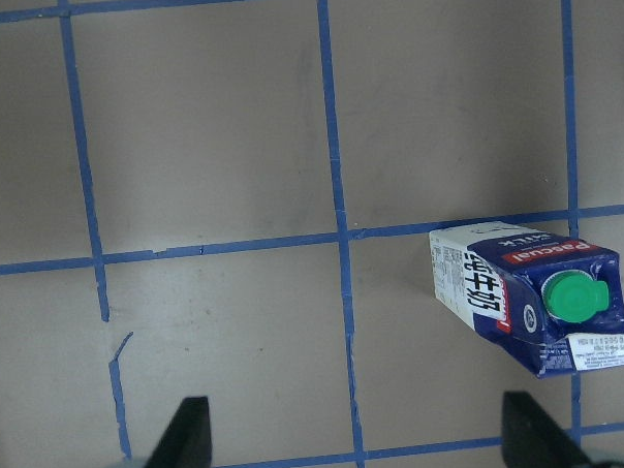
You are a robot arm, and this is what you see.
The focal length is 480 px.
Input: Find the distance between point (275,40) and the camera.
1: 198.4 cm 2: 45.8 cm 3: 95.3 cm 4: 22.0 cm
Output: 2
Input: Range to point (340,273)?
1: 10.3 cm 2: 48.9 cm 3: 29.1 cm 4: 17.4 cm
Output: 2
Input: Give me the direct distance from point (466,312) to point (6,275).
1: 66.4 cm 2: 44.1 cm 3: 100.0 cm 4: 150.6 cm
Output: 2
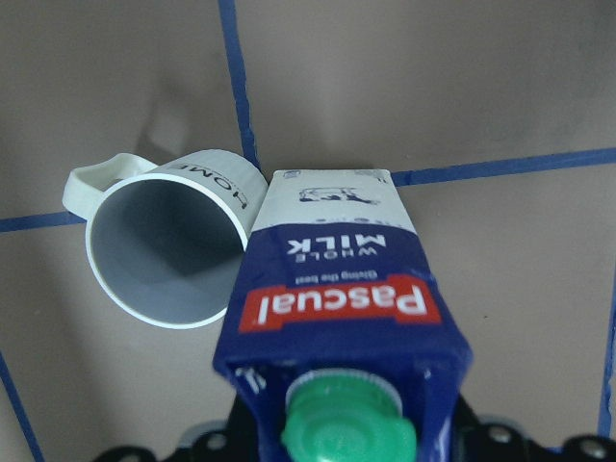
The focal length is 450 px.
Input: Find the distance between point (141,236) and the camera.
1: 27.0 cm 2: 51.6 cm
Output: 1
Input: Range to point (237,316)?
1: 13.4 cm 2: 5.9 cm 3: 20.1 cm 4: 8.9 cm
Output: 1
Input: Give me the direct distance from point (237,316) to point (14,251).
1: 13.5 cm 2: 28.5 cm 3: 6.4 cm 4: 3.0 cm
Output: 2
